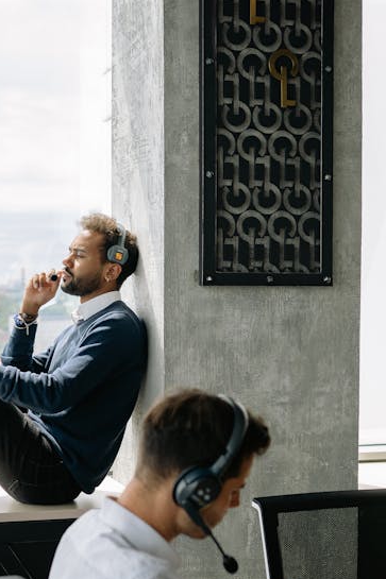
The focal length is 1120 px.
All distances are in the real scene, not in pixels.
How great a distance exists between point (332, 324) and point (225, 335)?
33cm

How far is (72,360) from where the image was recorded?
10.6 feet

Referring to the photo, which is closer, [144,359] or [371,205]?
[144,359]

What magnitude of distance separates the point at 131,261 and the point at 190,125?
479mm

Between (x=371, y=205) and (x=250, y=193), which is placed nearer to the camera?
(x=250, y=193)

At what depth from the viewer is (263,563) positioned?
3291 mm

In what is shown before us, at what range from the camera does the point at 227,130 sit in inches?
127

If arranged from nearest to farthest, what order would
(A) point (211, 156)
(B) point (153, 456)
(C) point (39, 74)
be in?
(B) point (153, 456)
(A) point (211, 156)
(C) point (39, 74)

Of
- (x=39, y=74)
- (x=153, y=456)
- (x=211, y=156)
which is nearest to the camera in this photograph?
(x=153, y=456)

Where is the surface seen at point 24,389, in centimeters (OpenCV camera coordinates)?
(-47, 28, 313)

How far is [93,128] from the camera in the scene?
12.6 feet

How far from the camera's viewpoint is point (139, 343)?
3.31m

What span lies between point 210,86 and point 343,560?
1.40 m

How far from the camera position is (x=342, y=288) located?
3.34 metres

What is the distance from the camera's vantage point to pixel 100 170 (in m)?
3.86

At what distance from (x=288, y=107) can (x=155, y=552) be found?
1817 mm

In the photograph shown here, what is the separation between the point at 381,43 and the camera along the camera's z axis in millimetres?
4175

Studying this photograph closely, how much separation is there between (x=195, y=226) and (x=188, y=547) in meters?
0.91

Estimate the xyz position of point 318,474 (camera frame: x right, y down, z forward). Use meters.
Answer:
(0.37, 0.55, 3.29)

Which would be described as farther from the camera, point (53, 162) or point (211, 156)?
point (53, 162)

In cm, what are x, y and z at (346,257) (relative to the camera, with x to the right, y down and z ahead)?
(45, -9, 335)

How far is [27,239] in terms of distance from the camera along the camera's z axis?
12.4 feet

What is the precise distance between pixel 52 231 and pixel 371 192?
1.20 meters
